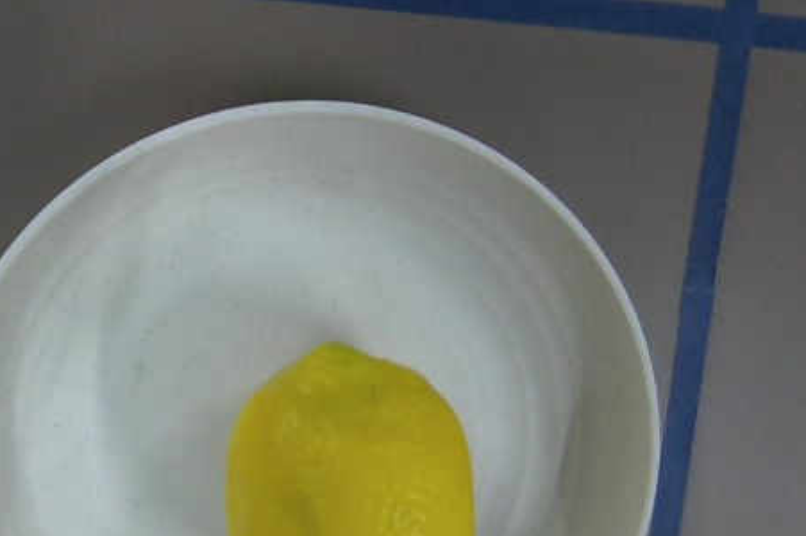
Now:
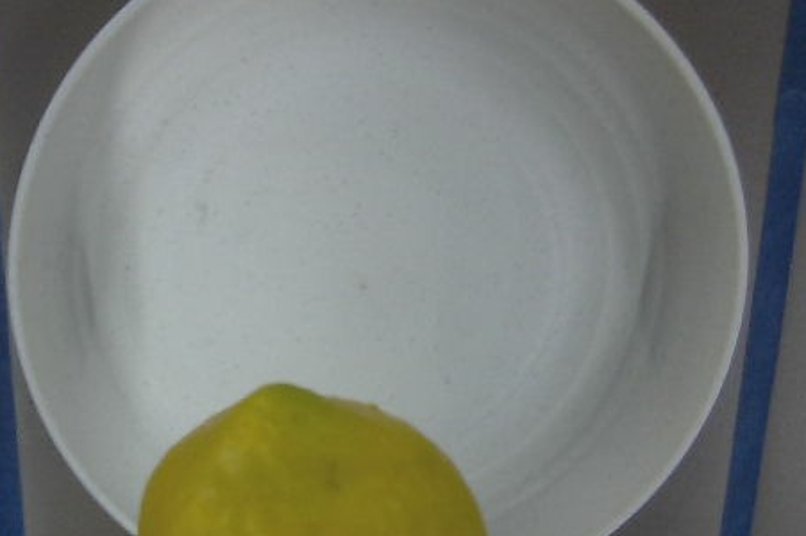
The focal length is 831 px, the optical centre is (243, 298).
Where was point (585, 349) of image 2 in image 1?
[506, 522]
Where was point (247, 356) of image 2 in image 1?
[175, 519]
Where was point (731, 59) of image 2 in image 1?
[641, 256]
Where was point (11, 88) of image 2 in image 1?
out of view
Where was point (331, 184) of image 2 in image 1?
[269, 351]
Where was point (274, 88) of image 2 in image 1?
[219, 255]
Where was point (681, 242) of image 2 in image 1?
[598, 425]
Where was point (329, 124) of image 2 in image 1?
[271, 292]
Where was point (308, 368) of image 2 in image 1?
hidden
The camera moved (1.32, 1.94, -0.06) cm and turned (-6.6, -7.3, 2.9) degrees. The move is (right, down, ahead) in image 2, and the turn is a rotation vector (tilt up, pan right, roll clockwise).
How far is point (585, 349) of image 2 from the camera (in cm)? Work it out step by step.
Same point in image 1: (506, 522)
Lens distortion: small
Corrected for the turn = (506, 522) rotated by (6.6, 7.3, -2.9) degrees = (629, 414)
Shift in y = 414 - 349 = 65 px
Pixels from centre = 414 - 298 = 116 px
Depth = (focal length × move down - pixels from centre × move ahead) / shift = (831 × 1.94 - 116 × (-0.06)) / 65 = (1612.14 - (-6.96)) / 65 = 1619.1 / 65 = 24.9 cm
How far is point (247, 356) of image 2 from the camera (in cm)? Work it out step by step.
Same point in image 1: (175, 519)
Lens distortion: small
Corrected for the turn = (175, 519) rotated by (6.6, 7.3, -2.9) degrees = (290, 419)
Shift in y = 419 - 356 = 63 px
Pixels from centre = 419 - 298 = 121 px
Depth = (focal length × move down - pixels from centre × move ahead) / shift = (831 × 1.94 - 121 × (-0.06)) / 63 = (1612.14 - (-7.26)) / 63 = 1619.4 / 63 = 25.7 cm
